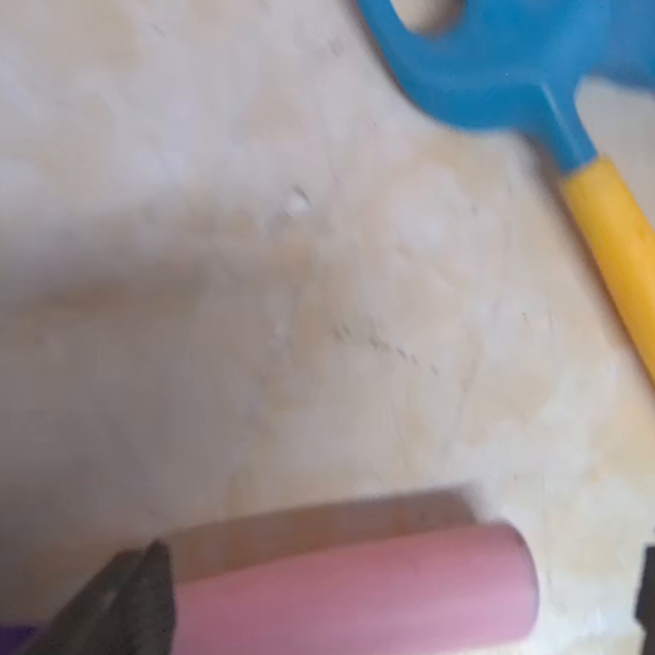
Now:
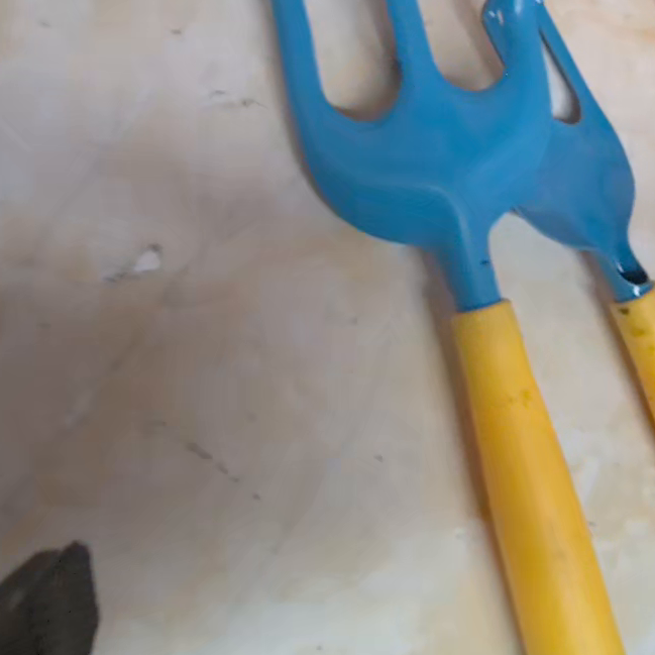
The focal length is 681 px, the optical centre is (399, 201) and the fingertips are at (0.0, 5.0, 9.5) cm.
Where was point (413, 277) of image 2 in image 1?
[517, 157]
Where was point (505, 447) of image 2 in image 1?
[632, 283]
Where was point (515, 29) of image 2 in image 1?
out of view
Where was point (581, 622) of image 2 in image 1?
out of view
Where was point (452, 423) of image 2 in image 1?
[581, 273]
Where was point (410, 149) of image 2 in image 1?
[487, 47]
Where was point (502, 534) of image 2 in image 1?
[646, 355]
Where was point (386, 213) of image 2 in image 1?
[480, 108]
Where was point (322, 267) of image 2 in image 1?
[436, 170]
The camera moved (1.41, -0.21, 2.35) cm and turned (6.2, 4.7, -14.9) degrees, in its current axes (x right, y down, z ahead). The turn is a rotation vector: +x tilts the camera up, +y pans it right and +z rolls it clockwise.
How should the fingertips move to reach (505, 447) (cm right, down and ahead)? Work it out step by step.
Same point in image 1: (632, 283)
Lens distortion: small, but non-square pixels can throw off triangulation
Depth by eye: about 17.7 cm
Right of the camera: about 2.8 cm
Down from the camera: about 6.0 cm
Offset = (right, down, depth) - fingertips = (2.8, 6.0, 17.7) - (0.0, 5.0, 9.5) = (2.8, 1.0, 8.2) cm
Between the fingers? no
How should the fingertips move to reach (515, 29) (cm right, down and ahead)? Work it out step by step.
Same point in image 1: out of view, so can't triangulate
Depth by eye: about 19.0 cm
Right of the camera: about 3.2 cm
Down from the camera: about -4.5 cm
Offset = (right, down, depth) - fingertips = (3.2, -4.5, 19.0) - (0.0, 5.0, 9.5) = (3.2, -9.5, 9.5) cm
Between the fingers? no
